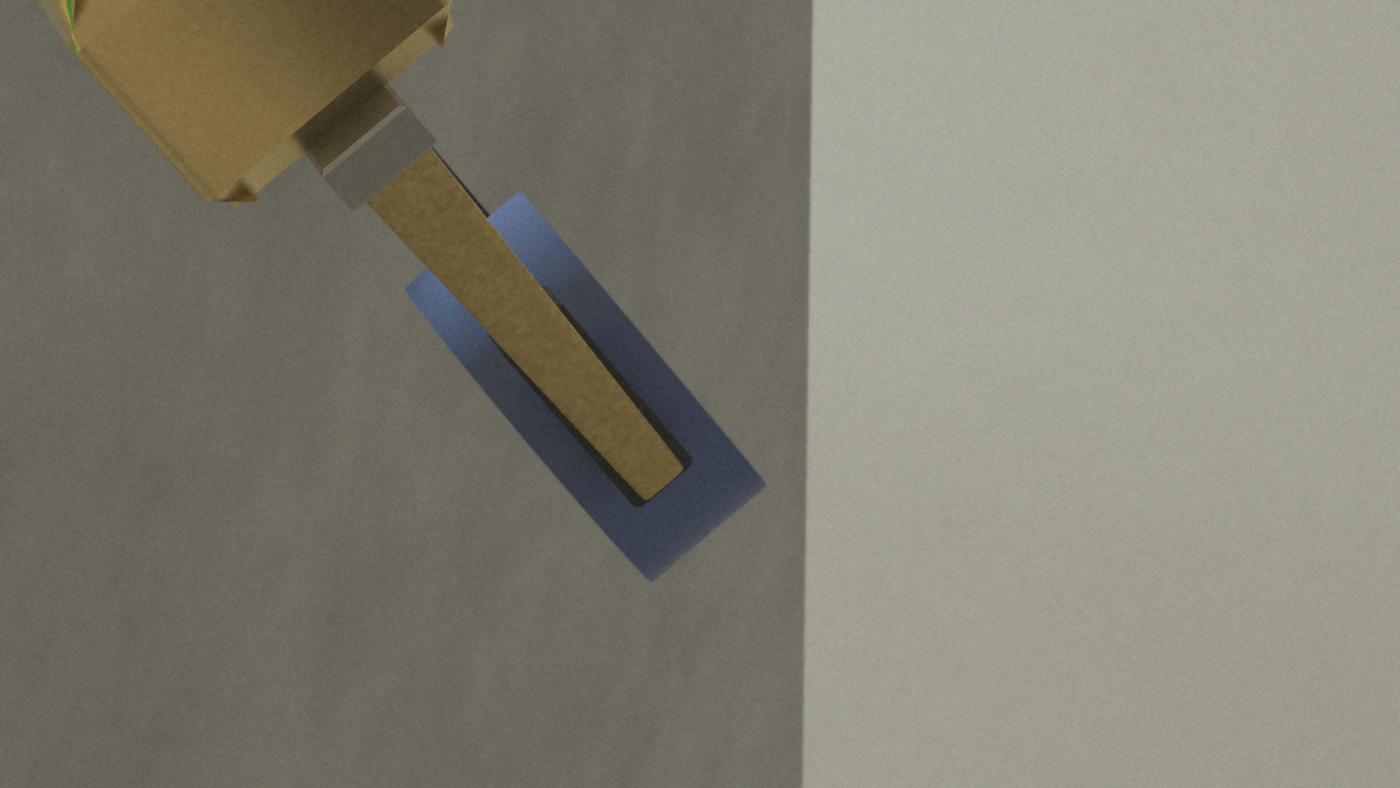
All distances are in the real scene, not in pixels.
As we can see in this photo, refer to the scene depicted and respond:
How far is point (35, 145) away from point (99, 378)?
0.206 ft

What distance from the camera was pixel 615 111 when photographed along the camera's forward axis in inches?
38.85

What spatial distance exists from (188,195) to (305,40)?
365mm

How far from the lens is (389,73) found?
1.364ft

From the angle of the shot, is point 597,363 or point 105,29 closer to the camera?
point 105,29

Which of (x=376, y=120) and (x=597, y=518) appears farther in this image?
(x=597, y=518)

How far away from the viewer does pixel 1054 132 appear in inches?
83.07

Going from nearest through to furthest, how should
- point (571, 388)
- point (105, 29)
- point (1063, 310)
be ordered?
point (105, 29) → point (571, 388) → point (1063, 310)

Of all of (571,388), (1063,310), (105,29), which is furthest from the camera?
(1063,310)

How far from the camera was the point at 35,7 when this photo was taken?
0.692 m

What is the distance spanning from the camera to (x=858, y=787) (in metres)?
1.762

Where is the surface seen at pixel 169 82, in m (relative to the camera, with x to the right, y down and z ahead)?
(-0.054, -0.031, 0.405)

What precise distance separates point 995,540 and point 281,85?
4.868 ft

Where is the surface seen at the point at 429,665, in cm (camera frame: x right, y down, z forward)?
(-6.5, 6.5, 96.2)

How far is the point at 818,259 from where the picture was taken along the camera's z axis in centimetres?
203.3

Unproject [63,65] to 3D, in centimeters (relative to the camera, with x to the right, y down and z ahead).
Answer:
(-11.2, -5.8, 70.7)

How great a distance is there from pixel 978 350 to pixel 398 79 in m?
1.146

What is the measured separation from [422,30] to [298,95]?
0.048 feet

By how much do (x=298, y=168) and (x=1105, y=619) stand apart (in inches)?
42.08

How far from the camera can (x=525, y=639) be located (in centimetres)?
102.4

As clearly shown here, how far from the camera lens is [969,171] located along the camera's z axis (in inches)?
82.12

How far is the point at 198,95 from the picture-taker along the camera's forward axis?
0.406m

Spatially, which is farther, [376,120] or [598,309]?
[598,309]
